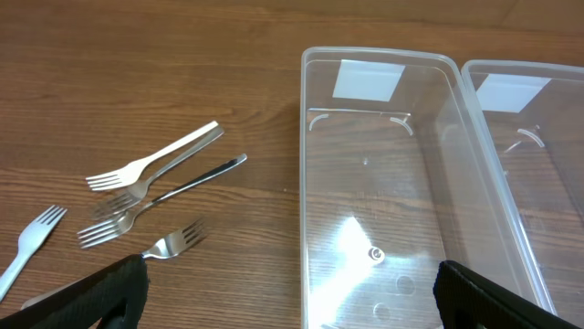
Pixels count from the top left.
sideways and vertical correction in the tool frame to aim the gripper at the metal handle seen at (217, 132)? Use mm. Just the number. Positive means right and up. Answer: -101, -63
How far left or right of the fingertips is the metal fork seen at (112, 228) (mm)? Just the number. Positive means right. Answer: -199
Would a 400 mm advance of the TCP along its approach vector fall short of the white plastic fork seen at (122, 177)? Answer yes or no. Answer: No.
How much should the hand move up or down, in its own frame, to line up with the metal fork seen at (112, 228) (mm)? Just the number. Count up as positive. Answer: -132
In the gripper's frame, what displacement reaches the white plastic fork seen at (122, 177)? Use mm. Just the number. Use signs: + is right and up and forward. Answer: -204, -96, 239
